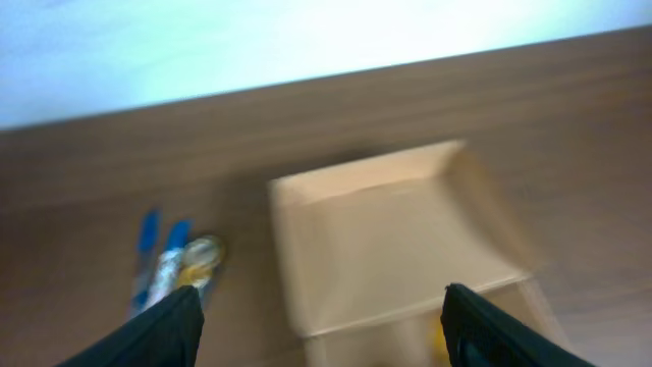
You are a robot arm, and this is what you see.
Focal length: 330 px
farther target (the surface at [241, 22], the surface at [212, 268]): The surface at [241, 22].
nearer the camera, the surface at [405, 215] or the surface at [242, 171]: The surface at [405, 215].
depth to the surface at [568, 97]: 20.1 inches.
